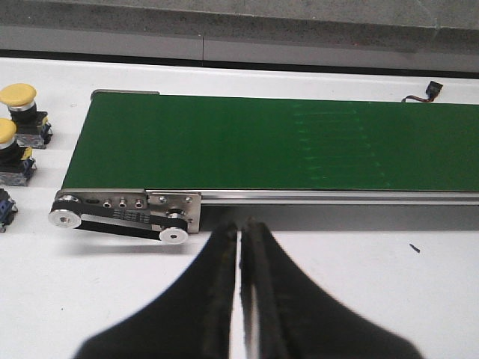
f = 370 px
### What distance is the yellow button @ (17, 93) from the robot's fingertips? [cm]
~40.5 centimetres

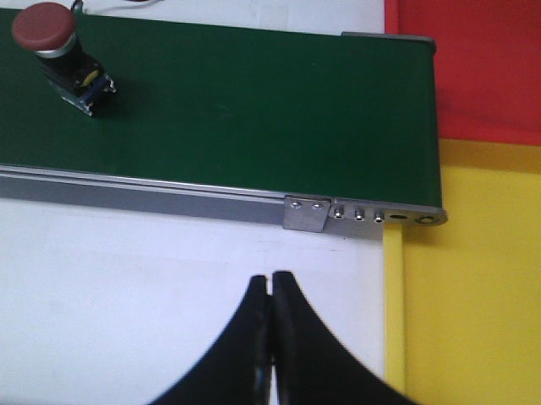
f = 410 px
### What distance is the red button @ (44, 25) from the robot's fingertips? [cm]
~23.9 centimetres

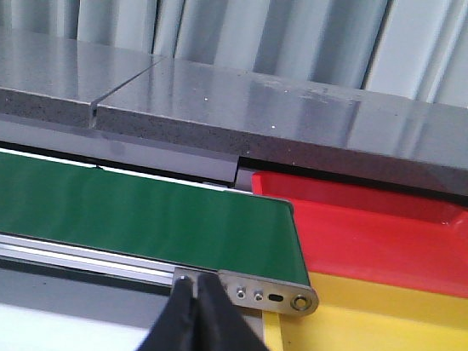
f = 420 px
### What distance is the yellow tray @ (379, 345) from the robot's fingertips? [cm]
~31.7 centimetres

